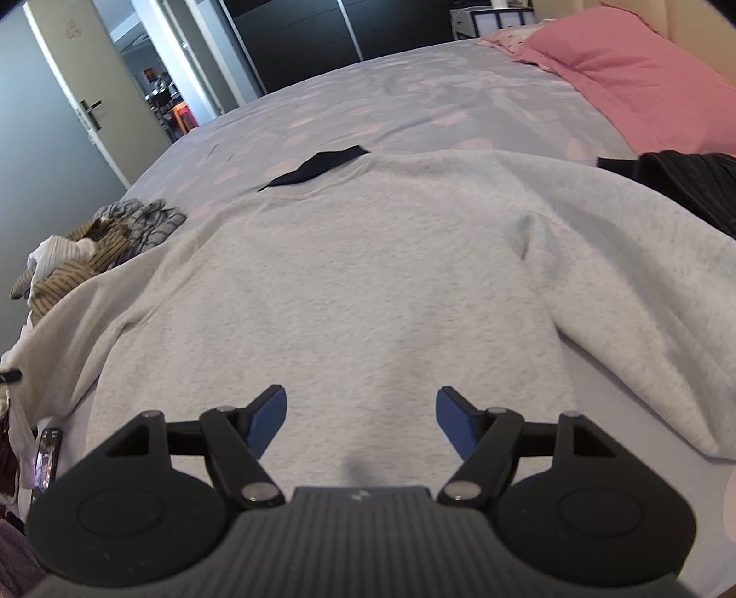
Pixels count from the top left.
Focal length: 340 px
The camera's distance to the spot at pixel (188, 384) comes out to 325 millimeters.
The distance separating the spot at pixel (123, 326) and the spot at pixel (613, 93) is roughly 938 millimeters.
Ranking the spot at pixel (613, 93) and the spot at pixel (326, 25) by depth, the farther comes out as the spot at pixel (326, 25).
Checking the spot at pixel (115, 219) against the spot at pixel (123, 326), the farther from the camera turns out to be the spot at pixel (115, 219).
